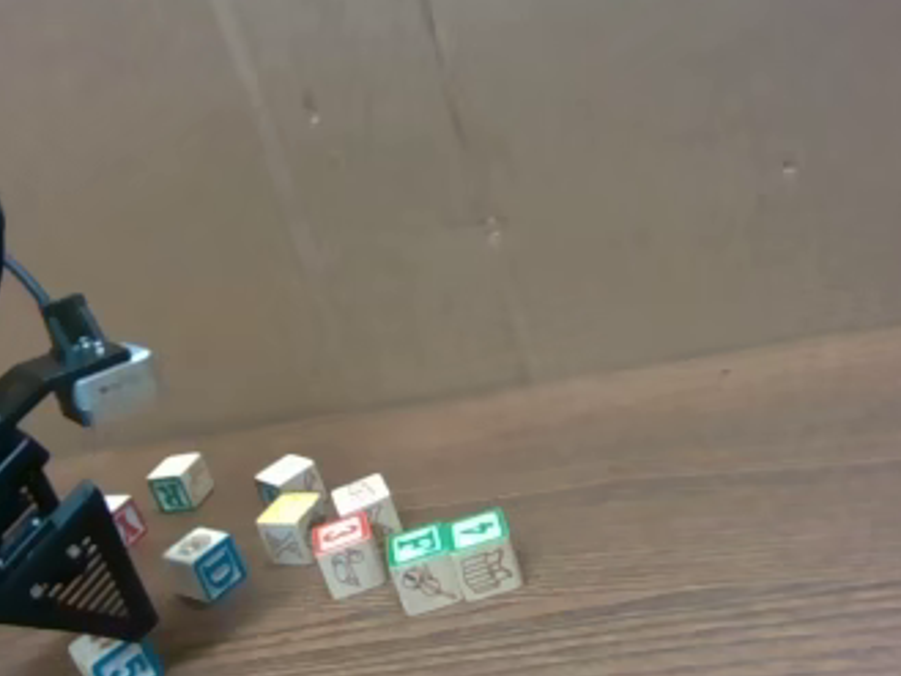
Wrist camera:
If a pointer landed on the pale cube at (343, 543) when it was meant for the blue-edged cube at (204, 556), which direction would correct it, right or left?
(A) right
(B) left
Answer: B
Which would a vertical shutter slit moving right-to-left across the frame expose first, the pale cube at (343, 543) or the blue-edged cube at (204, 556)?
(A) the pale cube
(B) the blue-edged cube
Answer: A
